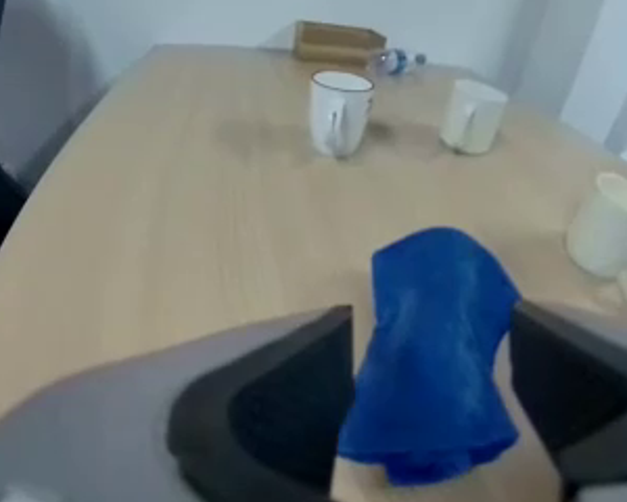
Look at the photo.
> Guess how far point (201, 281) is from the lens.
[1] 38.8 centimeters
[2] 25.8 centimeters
2
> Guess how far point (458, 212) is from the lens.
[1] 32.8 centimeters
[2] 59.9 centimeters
1
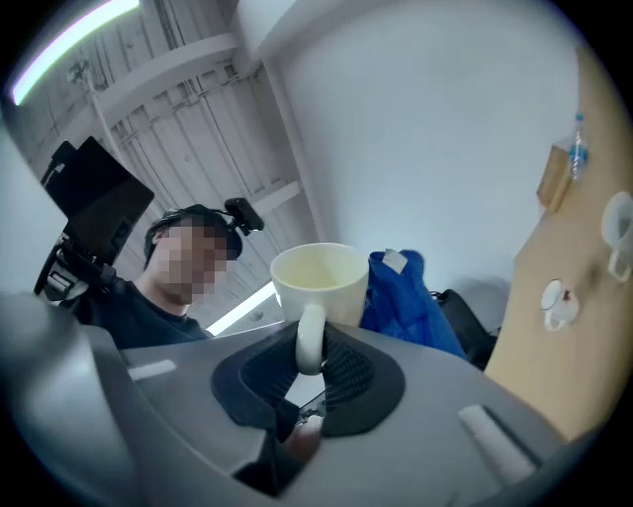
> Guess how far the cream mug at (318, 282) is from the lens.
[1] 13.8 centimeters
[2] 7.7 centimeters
1
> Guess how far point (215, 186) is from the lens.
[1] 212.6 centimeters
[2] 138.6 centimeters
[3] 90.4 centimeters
2
